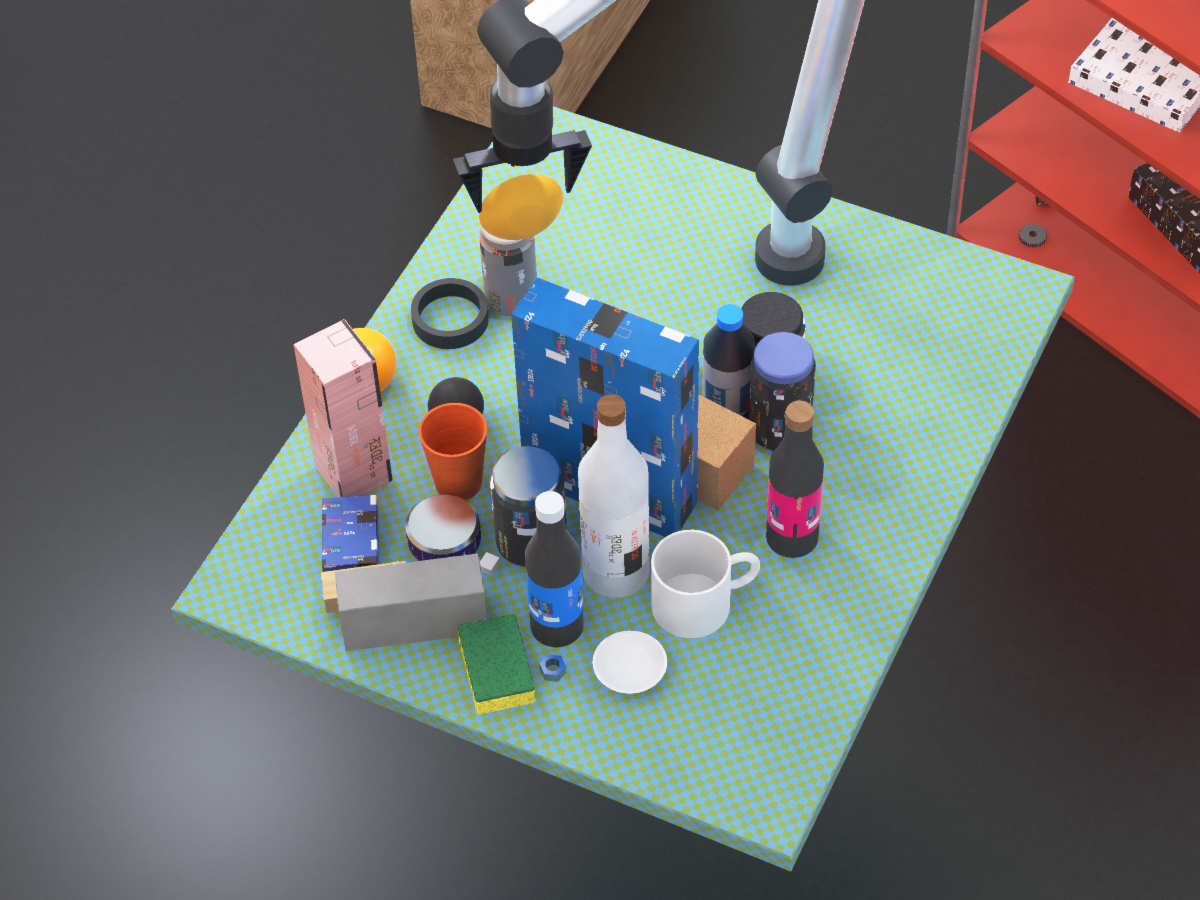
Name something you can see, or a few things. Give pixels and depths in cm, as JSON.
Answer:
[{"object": "bottle", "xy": [554, 576], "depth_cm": 284.3}, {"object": "jar", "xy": [506, 270], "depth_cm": 317.6}]

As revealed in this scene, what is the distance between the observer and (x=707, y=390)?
3104 mm

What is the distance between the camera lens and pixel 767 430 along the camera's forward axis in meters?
3.081

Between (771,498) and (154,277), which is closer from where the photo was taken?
(771,498)

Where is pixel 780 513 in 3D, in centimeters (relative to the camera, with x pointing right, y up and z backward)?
(20.2, -7.1, -296.0)

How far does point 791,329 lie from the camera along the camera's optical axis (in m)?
3.087

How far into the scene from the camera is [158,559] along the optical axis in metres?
4.055

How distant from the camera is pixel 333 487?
10.114ft

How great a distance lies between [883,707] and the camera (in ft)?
12.681

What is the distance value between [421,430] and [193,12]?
2008 millimetres

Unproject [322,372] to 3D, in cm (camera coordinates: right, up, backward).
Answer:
(-30.5, 8.5, -291.0)

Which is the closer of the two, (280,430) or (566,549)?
(566,549)

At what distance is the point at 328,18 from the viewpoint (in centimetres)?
477.7

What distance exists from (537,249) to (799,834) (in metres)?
0.883

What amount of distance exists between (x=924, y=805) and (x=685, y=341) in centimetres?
118.0

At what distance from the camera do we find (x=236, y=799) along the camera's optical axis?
12.450 ft

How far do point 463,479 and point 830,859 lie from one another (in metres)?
0.990

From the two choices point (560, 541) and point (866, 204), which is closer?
point (560, 541)
